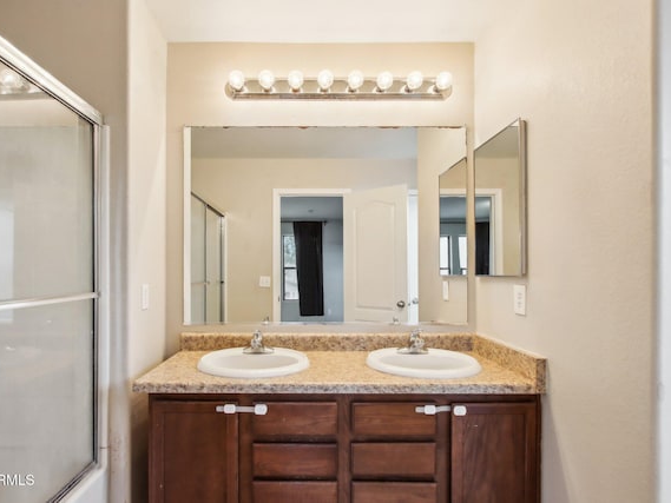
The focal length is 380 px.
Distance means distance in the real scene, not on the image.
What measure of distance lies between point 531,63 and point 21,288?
1.96 metres

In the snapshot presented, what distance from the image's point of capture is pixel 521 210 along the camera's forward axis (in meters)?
1.52

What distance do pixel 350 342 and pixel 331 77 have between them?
1.32m

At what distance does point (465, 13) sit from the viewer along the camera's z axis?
1739 mm

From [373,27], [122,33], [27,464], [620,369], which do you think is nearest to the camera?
[620,369]

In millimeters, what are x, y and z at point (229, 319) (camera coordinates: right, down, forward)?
(-548, 352, 1935)

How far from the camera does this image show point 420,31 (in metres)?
1.85

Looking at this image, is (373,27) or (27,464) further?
(373,27)

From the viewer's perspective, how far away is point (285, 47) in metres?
1.93

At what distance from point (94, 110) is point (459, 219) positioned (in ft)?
5.54

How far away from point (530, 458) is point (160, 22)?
2.41m

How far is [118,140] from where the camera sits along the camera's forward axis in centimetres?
148

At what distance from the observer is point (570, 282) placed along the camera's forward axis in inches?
48.7

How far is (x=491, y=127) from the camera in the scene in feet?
5.83

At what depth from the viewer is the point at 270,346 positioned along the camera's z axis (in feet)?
6.17

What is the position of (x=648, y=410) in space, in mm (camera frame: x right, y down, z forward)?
(772, 394, 954)

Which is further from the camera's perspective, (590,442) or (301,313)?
(301,313)

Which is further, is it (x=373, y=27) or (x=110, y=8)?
(x=373, y=27)

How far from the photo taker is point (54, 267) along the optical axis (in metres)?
1.31

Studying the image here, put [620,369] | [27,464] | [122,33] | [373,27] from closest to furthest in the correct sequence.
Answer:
1. [620,369]
2. [27,464]
3. [122,33]
4. [373,27]

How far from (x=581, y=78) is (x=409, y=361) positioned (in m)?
1.26

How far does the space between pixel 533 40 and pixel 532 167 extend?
1.57 feet

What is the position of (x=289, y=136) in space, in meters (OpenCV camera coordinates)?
(-0.24, -0.60, 1.95)
